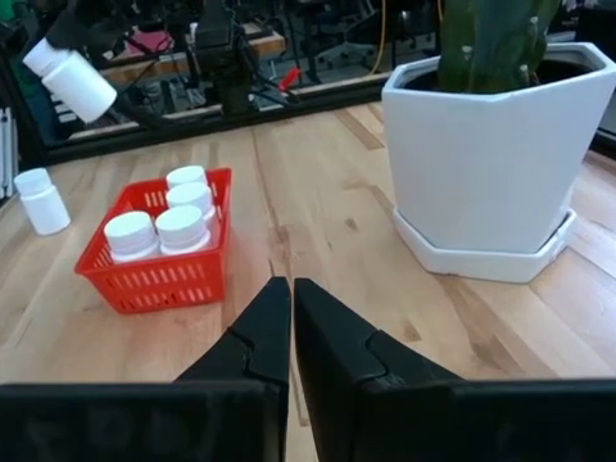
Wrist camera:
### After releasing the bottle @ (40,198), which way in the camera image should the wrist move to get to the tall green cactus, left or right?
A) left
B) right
B)

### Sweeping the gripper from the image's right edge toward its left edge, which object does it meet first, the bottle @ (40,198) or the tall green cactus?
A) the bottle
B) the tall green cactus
B)

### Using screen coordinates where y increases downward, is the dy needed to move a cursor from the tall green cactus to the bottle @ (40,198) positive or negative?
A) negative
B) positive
B)

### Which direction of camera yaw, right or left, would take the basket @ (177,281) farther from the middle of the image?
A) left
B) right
B)

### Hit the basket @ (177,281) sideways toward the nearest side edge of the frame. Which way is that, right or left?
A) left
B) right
A)

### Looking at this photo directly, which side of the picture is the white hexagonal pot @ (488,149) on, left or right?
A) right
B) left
A)

